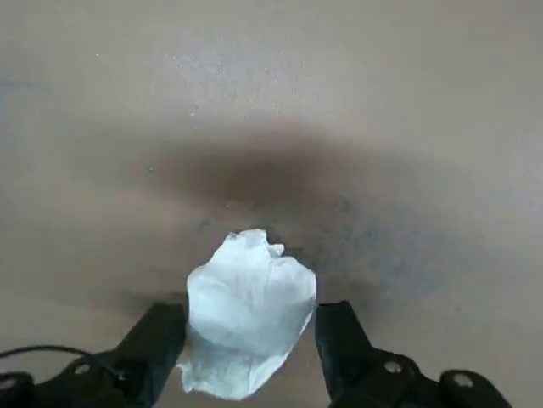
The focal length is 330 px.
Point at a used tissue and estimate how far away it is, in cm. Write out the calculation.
Position in the image: (249, 302)
Edges: (187, 281), (286, 358)
Size in the image = sqrt((286 - 187)^2 + (358 - 281)^2) = 125 px
Actual size ≈ 5.2 cm
Depth = focal length * actual size / size in the image = 330 * 5.2 / 125 = 13.7 cm
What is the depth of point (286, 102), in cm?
14.3
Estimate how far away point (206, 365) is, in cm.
13.6
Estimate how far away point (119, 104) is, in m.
0.142
